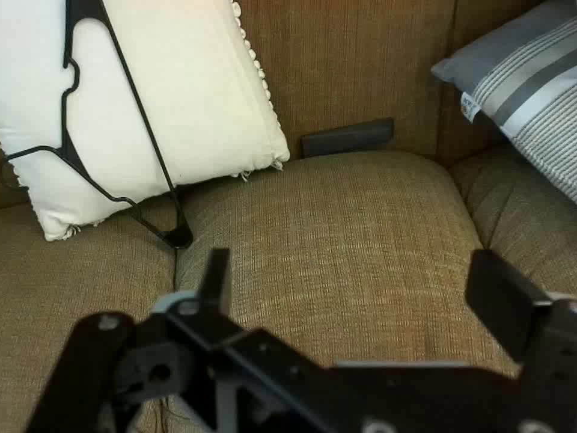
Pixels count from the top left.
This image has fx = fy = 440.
Comparing pixel (x=268, y=115) with pixel (x=127, y=398), the object at greater depth is pixel (x=268, y=115).
Seen from the camera, pixel (x=30, y=131) lies at a depth of 0.618m.
Pixel (x=414, y=63) and pixel (x=30, y=131) sit about 0.644m from each other.
From the viewpoint of this photo, pixel (x=445, y=168) is 0.910m away.
Seen from the camera, pixel (x=222, y=20) lies at a depth of 0.614m.
From the look of it, pixel (x=414, y=63) is 0.807m from the camera.
From where the picture was taken, pixel (x=339, y=390) is about 0.078m away.
